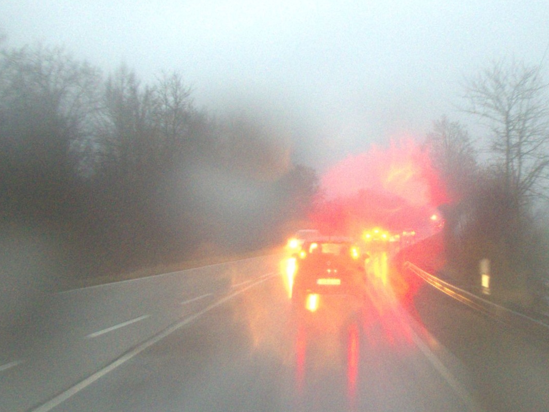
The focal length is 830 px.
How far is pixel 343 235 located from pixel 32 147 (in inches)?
730

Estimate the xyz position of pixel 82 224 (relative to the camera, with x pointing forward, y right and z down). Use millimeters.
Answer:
(34845, -7840, 753)

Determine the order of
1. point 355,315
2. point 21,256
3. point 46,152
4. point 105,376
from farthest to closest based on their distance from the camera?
point 46,152 → point 21,256 → point 355,315 → point 105,376

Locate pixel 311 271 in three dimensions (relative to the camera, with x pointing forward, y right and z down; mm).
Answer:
(17250, 780, 1303)

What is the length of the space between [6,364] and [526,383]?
575 cm

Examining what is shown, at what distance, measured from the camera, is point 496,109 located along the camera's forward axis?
29.8 m

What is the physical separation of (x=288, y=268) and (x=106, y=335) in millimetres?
5693

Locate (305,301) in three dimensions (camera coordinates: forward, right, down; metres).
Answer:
(17.31, 0.64, 1.90)

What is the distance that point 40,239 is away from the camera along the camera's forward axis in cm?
3004

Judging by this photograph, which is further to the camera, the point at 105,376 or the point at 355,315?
the point at 355,315

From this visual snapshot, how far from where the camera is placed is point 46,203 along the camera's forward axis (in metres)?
33.3

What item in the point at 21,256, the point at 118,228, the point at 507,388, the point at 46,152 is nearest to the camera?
the point at 507,388

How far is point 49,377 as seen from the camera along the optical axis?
29.0ft

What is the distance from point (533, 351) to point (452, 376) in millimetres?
2613

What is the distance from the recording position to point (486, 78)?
30.1 meters

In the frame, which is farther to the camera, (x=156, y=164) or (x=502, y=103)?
(x=156, y=164)

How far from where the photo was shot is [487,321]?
1306cm

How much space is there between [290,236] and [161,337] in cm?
5228

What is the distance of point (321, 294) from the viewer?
17.2m

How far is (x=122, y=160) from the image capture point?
161ft

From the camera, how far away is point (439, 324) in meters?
13.6

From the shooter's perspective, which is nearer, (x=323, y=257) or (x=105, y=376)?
(x=105, y=376)

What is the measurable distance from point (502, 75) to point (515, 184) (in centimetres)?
379
